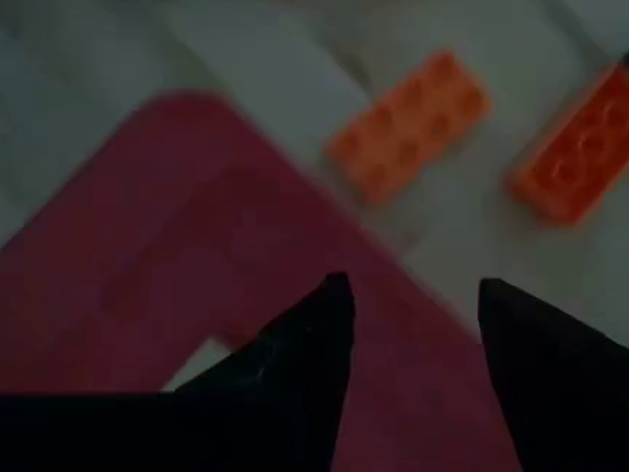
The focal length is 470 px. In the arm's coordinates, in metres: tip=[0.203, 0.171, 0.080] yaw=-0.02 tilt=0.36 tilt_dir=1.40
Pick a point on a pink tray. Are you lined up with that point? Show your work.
Pink tray: at (184, 268)
Where the gripper would land: (388, 255)
Offset right in the image: about -0.086 m
Offset up in the image: about -0.006 m
Image right, in the arm's axes = (cos(yaw), sin(yaw)) = (cos(-0.02), sin(-0.02)) = (1.000, -0.020)
Image up, in the arm's axes = (-sin(yaw), cos(yaw)) = (0.020, 1.000)
Move = offset right * image right + offset up * image up = -0.086 * (1.000, -0.020) + (-0.006) * (0.020, 1.000) = (-0.086, -0.004) m
Target = tip + move = (0.203, 0.171) + (-0.086, -0.004) = (0.117, 0.167) m
Length of the move = sqrt((-0.086)^2 + (-0.004)^2) = 0.086 m
Lined up (within 0.02 m)? 0.086 >= 0.02, so no
